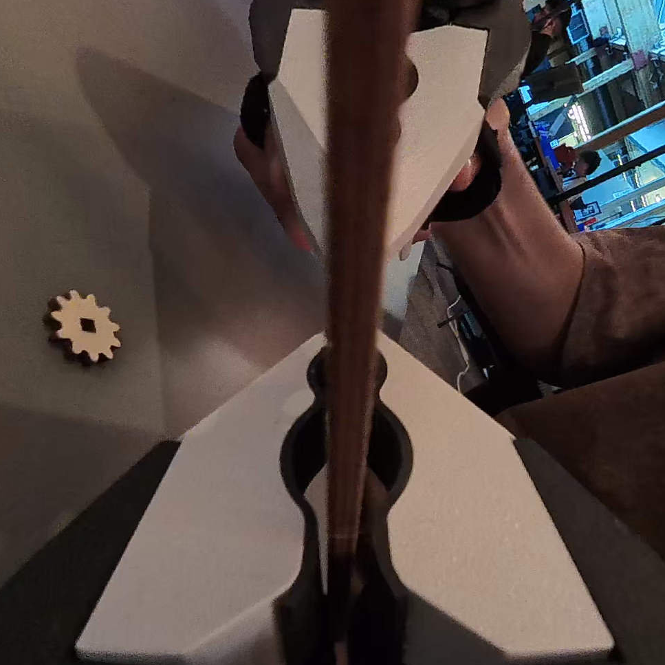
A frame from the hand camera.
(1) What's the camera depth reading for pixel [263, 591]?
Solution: 6.7 cm.
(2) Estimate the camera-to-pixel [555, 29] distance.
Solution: 356.3 cm.
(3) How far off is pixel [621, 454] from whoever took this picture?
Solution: 33.3 cm.
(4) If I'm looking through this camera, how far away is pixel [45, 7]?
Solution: 19.5 cm.
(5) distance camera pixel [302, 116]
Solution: 15.9 cm.
